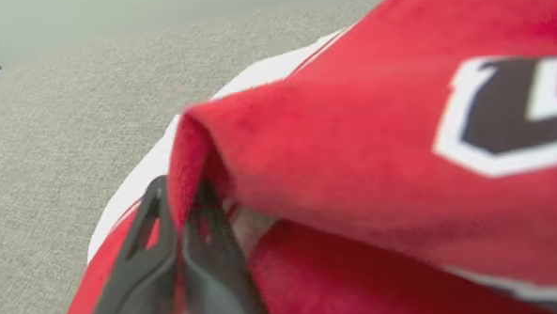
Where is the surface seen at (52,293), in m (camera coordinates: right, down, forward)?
(-0.105, 0.065, 0.201)

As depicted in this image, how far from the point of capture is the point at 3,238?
24.0 centimetres

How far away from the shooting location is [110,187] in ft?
0.79

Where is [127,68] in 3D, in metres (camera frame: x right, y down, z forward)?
(-0.115, -0.069, 0.345)

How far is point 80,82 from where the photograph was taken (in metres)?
0.36

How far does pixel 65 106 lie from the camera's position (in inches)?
13.10

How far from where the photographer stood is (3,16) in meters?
0.85

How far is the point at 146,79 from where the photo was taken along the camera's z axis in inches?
12.54

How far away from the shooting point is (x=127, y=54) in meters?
0.37

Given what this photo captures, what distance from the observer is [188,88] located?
0.952ft

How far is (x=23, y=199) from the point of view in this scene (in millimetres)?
261
